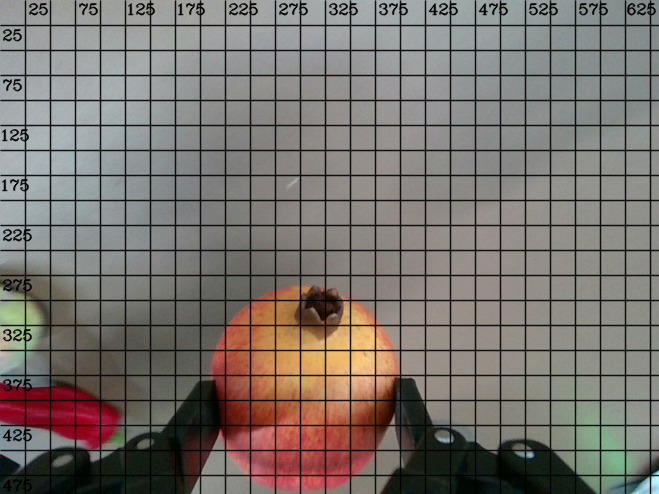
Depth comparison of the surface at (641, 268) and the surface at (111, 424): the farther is the surface at (111, 424).
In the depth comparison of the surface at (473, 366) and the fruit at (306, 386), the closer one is the fruit at (306, 386).
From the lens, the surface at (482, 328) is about 37.3 cm away.
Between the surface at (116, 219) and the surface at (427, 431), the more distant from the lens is the surface at (116, 219).
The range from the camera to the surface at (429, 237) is 32.3 cm.
